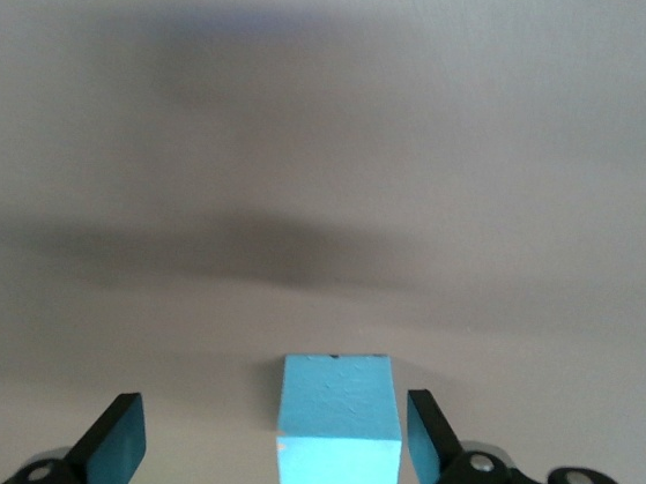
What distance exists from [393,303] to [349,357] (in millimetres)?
48

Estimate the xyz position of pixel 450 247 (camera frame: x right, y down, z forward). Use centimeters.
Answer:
(6.5, 0.3, 23.2)

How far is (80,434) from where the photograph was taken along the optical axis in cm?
31.9

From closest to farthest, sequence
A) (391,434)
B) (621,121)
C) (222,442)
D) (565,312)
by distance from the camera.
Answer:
(621,121), (391,434), (565,312), (222,442)

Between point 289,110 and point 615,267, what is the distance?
183 mm

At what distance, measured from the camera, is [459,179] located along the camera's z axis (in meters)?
0.21

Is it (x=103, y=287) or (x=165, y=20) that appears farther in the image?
(x=103, y=287)

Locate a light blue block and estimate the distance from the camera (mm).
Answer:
[338,418], 235 mm

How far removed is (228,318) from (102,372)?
0.10m

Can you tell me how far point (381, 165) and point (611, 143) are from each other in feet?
0.34

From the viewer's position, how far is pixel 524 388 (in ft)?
0.91

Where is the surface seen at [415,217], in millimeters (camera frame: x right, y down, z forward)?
(46, -12, 224)

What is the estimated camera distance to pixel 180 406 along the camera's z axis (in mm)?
299

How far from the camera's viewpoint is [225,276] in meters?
0.25

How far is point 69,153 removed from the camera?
21.3cm

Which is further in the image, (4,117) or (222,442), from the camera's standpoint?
(222,442)

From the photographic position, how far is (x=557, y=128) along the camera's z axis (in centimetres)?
20.0

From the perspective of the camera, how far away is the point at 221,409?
0.30 meters
